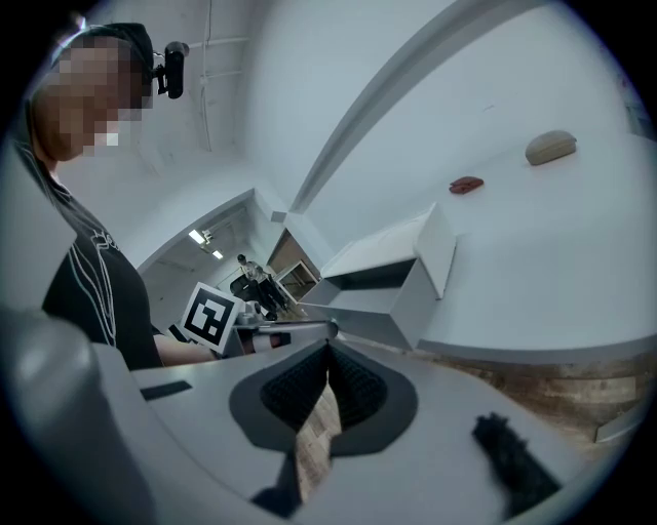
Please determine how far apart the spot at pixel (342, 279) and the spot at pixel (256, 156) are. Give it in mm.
2211 millimetres.

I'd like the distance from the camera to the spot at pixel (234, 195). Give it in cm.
182.1 centimetres.

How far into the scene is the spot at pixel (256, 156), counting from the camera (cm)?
172.1 centimetres.

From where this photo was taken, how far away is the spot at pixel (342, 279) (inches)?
14.8 inches.

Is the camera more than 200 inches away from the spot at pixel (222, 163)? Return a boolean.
False

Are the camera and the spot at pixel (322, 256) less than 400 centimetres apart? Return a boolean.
True

